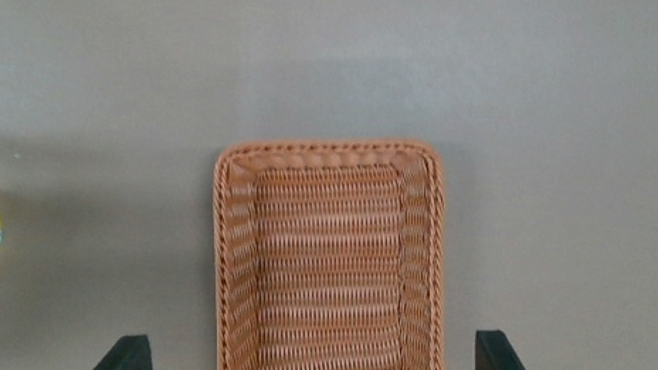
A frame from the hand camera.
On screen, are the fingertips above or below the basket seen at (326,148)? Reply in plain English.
In the image, the fingertips are below the basket seen at (326,148).
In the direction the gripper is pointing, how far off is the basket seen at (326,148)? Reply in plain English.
The fingertips would come level with the basket seen at (326,148) after a forward move of 0.439m.
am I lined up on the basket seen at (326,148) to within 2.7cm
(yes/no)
Yes.
